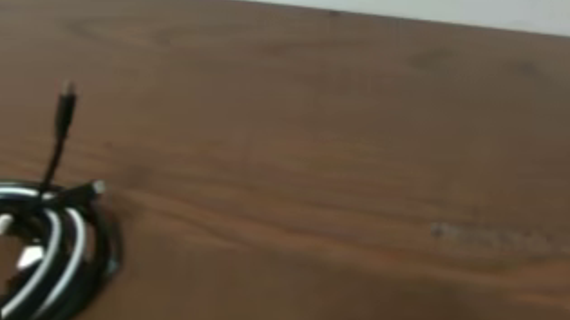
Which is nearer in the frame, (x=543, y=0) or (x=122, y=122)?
(x=122, y=122)

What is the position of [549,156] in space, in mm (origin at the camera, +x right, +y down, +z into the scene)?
(188, -3, 419)

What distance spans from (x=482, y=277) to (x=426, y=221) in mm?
49

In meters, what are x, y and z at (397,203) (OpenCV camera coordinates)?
(0.071, 0.027, 0.376)

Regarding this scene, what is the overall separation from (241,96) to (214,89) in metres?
0.026

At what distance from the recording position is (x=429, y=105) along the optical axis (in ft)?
1.535

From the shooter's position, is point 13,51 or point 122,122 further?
point 13,51

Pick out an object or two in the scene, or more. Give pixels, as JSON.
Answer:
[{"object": "cables", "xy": [76, 263]}]

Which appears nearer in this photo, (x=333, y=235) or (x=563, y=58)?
(x=333, y=235)

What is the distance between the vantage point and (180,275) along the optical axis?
324mm

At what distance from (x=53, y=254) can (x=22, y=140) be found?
0.148 metres

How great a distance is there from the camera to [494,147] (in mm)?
425

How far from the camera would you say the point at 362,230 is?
0.356m

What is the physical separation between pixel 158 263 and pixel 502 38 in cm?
41.0

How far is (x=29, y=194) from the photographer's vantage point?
0.333m

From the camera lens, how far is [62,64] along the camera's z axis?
50.6 centimetres

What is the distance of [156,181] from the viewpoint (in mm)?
385

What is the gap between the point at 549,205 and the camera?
37.7 centimetres
